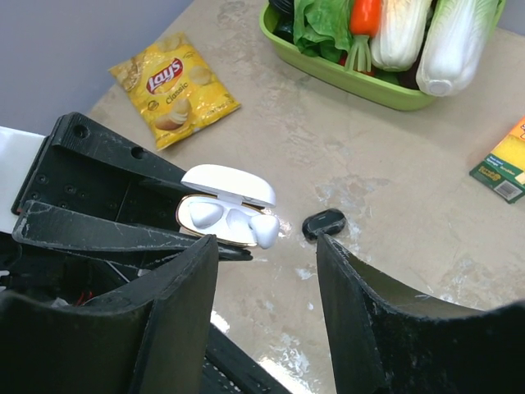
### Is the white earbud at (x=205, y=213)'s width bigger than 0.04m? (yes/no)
no

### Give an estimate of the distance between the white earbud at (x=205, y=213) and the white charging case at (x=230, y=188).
approx. 0.020m

